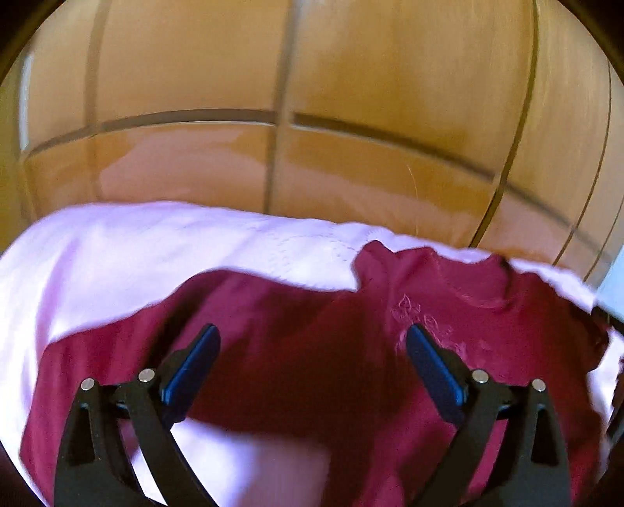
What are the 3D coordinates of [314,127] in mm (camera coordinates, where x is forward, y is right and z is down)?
(307, 8, -190)

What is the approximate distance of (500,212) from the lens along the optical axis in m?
0.369

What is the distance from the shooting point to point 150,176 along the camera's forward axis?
35.2cm

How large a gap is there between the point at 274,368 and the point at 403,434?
0.112 meters

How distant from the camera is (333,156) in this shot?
1.104 ft

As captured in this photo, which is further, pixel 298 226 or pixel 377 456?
pixel 298 226

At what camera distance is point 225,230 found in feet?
1.011

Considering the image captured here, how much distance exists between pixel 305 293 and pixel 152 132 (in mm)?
365

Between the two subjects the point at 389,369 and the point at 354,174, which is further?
the point at 354,174

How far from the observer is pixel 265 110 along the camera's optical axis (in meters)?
0.290

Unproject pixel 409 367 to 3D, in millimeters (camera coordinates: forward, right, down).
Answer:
(175, 83, 89)

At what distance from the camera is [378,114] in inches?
11.29

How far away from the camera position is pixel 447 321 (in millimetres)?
217

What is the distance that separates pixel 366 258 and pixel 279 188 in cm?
19.0

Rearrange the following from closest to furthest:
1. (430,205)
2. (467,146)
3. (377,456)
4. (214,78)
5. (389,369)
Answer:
1. (377,456)
2. (389,369)
3. (214,78)
4. (467,146)
5. (430,205)

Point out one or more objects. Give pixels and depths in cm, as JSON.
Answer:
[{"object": "pale pink sheet", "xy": [137, 254], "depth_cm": 24.8}]

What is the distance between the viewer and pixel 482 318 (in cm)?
22.1

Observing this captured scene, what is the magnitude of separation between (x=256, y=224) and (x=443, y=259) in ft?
0.866
